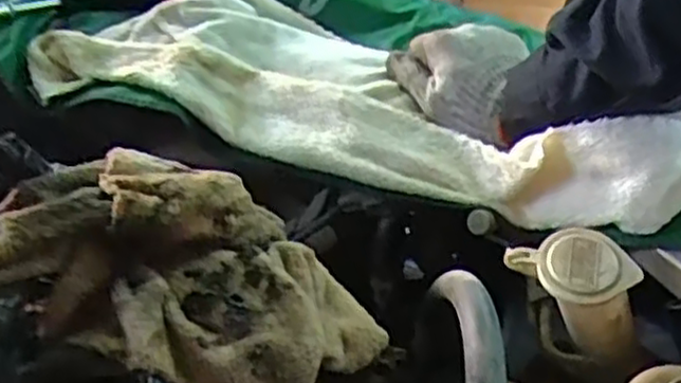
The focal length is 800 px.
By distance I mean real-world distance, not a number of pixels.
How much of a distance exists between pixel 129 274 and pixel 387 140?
0.25 metres

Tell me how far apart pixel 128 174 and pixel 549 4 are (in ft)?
5.62

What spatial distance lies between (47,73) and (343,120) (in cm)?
26.4

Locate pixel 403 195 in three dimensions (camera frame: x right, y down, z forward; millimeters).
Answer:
(49, 3, 621)

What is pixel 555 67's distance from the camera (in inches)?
22.58

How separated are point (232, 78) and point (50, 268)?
0.986 ft

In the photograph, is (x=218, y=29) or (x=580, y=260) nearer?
(x=580, y=260)

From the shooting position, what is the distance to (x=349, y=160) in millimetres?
621

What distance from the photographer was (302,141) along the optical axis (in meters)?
0.64

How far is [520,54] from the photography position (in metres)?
0.66

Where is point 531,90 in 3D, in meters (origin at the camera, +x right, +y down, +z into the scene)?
(0.144, -0.077, 0.597)

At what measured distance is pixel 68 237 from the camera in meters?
0.43

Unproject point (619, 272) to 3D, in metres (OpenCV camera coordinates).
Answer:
(0.181, 0.052, 0.503)

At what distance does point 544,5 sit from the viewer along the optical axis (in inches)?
78.54

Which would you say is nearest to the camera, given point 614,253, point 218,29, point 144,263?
point 144,263

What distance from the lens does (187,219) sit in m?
0.47

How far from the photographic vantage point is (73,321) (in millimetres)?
439

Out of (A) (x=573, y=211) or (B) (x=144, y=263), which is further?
(A) (x=573, y=211)

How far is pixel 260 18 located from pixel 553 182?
1.087ft

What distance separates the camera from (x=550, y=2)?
199.6 cm

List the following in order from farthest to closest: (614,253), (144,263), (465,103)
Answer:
1. (465,103)
2. (614,253)
3. (144,263)

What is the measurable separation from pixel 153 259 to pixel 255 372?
96 millimetres

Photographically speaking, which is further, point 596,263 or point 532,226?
point 532,226
